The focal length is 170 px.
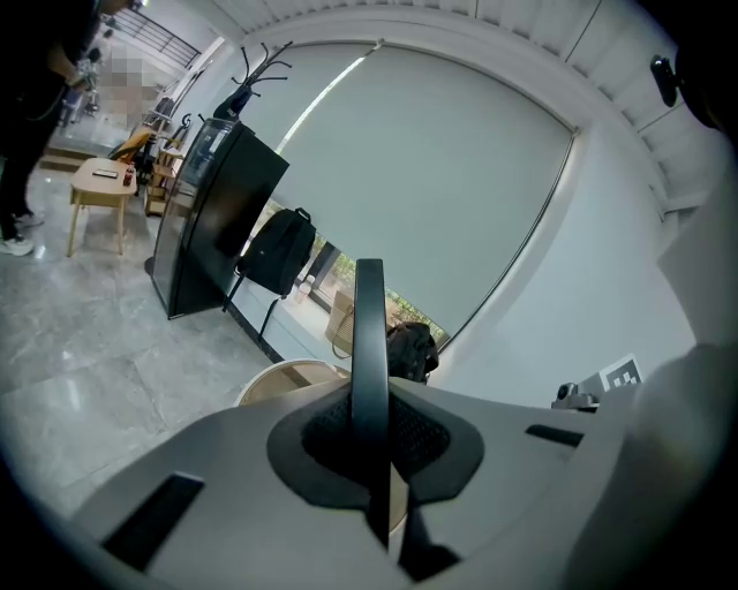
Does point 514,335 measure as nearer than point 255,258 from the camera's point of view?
Yes

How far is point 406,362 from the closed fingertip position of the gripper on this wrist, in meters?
0.615

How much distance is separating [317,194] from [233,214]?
20.95 inches

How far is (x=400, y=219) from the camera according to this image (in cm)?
94.3

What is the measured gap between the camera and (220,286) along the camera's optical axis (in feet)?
3.125

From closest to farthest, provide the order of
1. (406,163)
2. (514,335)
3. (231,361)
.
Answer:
(514,335) < (231,361) < (406,163)

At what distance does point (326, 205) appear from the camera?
1026 mm

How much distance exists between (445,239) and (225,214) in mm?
1178

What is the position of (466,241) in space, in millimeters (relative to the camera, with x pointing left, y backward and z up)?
(-542, -880, 282)

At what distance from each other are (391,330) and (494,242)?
762mm

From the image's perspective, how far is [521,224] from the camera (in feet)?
2.609

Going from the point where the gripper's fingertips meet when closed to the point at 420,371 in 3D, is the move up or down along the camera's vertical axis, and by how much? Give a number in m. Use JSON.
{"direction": "down", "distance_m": 0.300}

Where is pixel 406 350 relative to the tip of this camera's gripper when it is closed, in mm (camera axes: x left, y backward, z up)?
(-144, -571, -188)

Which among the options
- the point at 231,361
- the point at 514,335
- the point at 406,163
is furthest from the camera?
the point at 406,163

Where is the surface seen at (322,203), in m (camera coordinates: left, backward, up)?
(0.301, -1.030, 0.570)

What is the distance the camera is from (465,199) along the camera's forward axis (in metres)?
0.854

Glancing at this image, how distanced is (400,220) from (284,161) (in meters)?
0.742

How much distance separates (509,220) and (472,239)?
0.889ft

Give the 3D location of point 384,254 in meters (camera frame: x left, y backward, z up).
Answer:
(-0.088, -0.982, 0.217)

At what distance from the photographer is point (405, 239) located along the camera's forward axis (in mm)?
949

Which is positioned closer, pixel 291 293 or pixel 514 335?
pixel 514 335

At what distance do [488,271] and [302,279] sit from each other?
3.803 ft

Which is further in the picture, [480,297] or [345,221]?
[345,221]

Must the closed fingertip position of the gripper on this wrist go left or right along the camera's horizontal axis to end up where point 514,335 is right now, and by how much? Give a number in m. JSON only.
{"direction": "right", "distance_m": 0.656}

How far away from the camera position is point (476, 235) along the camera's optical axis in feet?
2.834

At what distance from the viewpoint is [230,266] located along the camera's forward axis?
93.9 cm

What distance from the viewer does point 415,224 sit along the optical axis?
92.8 centimetres
